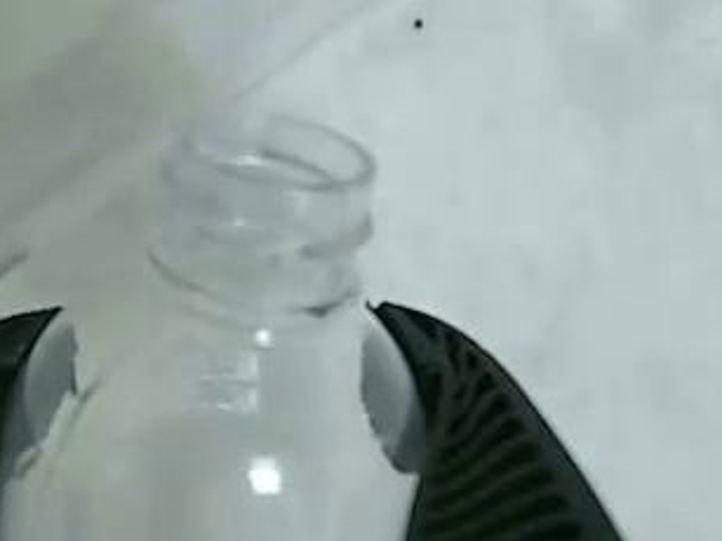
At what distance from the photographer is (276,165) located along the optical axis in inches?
5.33

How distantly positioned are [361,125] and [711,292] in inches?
2.12

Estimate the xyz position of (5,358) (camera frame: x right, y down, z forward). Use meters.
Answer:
(-0.040, 0.010, 0.116)

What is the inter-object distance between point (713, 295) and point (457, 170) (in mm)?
40

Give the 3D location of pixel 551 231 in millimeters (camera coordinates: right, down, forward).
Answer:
(25, -5, 146)

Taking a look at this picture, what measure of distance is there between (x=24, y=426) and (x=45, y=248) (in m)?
0.031

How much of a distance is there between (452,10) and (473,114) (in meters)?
0.014

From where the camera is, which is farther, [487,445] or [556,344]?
[556,344]

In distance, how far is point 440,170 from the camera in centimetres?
14.0

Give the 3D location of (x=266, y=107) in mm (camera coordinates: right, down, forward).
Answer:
(-12, -21, 133)

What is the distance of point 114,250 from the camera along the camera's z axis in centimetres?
13.8

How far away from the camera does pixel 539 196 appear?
0.144m

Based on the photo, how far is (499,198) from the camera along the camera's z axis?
143mm

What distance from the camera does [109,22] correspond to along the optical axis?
0.414 ft

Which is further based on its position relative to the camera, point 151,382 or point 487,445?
point 151,382

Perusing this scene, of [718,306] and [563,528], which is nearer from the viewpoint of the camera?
[563,528]

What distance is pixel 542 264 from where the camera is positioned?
14.8cm

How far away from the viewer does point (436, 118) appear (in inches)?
5.41

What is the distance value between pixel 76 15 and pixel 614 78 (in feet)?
0.222

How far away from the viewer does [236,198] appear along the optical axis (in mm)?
136

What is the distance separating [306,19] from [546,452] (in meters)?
0.058
